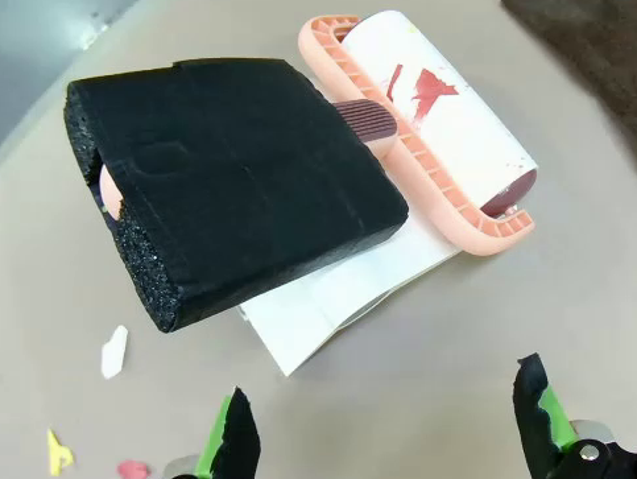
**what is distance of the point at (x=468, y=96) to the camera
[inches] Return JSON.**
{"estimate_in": 8}

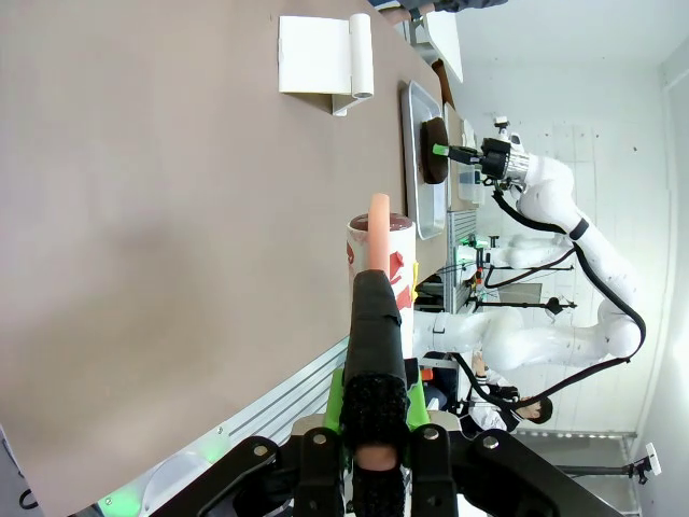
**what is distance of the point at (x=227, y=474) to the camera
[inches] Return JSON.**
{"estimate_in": 3}

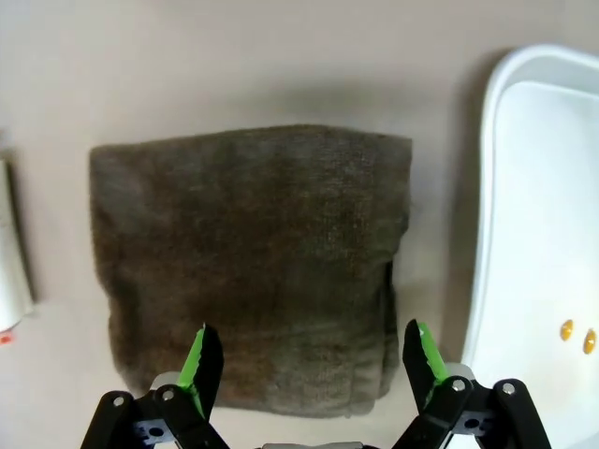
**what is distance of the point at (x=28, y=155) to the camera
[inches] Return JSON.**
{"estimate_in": 7}

